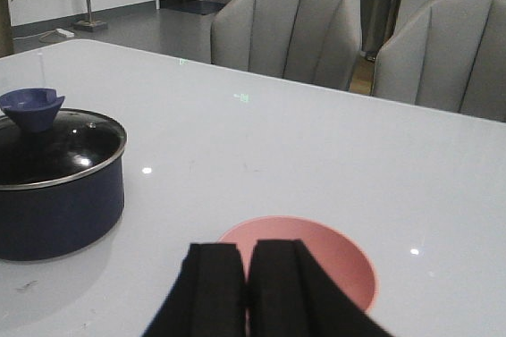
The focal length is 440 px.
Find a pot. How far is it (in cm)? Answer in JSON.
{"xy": [38, 181], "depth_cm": 38.6}
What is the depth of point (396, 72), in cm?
119.7
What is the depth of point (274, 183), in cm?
57.6
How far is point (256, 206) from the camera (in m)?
0.528
